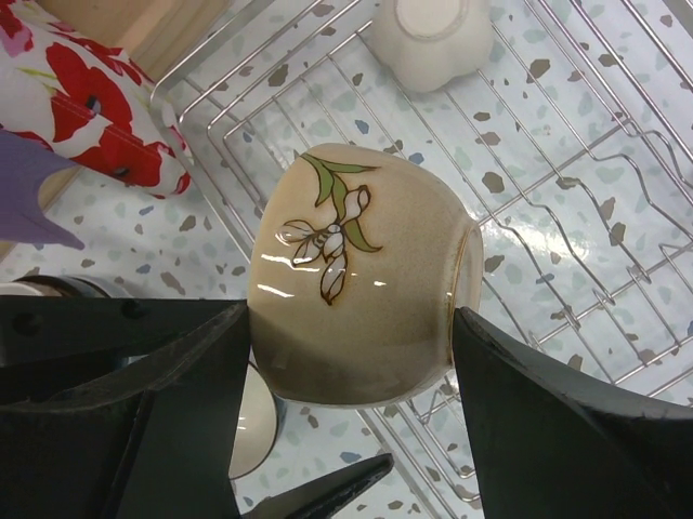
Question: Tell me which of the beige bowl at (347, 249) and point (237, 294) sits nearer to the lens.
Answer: beige bowl at (347, 249)

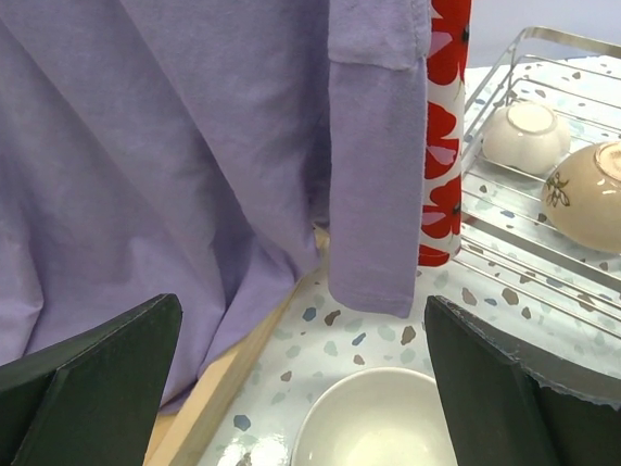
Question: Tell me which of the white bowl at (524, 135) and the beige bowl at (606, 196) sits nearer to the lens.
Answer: beige bowl

